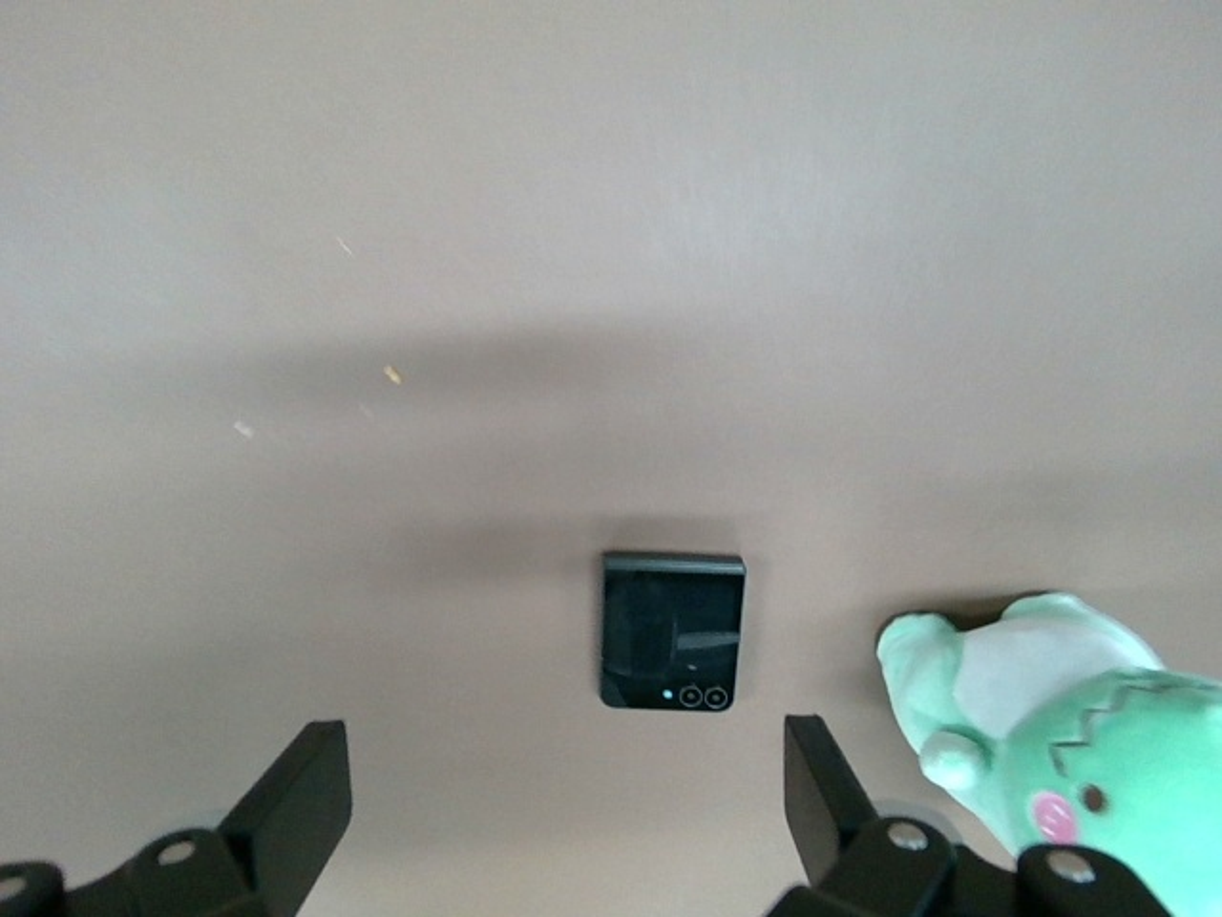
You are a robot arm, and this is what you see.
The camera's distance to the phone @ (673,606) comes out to thirty-six centimetres.
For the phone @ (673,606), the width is seven centimetres.
